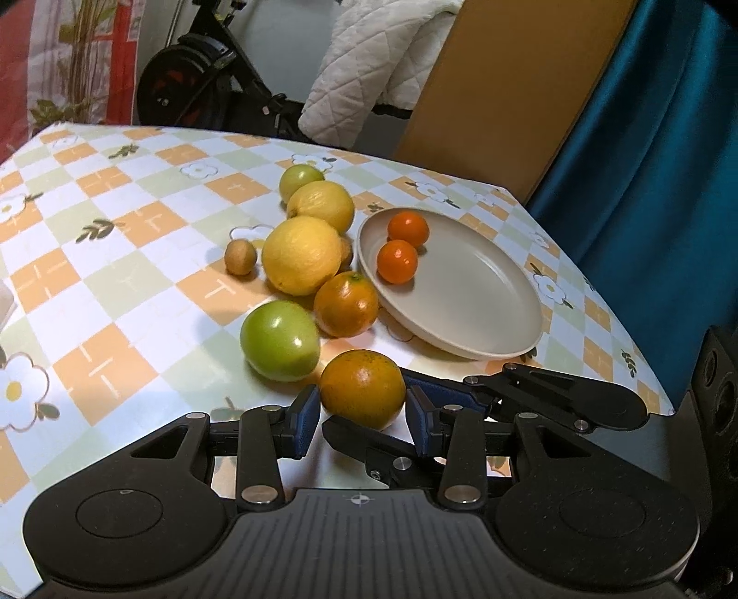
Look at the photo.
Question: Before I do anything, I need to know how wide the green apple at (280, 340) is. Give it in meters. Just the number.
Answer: 0.046

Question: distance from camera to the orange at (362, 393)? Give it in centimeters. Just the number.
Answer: 14.5

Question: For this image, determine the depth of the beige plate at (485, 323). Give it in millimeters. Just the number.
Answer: 302

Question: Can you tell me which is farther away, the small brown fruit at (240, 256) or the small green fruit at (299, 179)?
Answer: small green fruit

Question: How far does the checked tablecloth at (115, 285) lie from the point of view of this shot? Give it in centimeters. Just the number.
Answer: 20.2

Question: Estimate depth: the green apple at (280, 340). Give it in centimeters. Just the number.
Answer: 18.3

